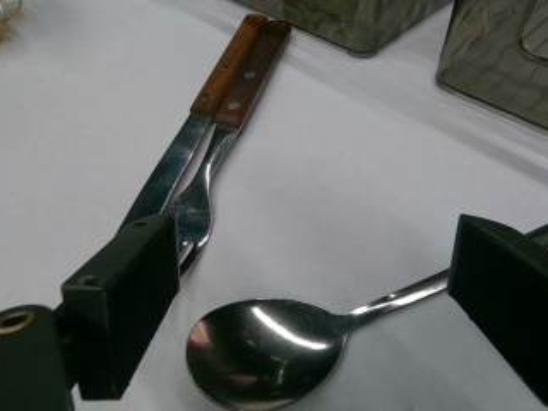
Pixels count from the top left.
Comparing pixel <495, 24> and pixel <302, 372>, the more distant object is pixel <495, 24>.
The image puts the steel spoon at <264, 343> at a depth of 112 mm.
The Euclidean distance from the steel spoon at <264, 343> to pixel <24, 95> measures 222 mm.
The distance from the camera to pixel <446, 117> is 183 mm.
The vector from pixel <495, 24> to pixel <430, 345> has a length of 139 mm.
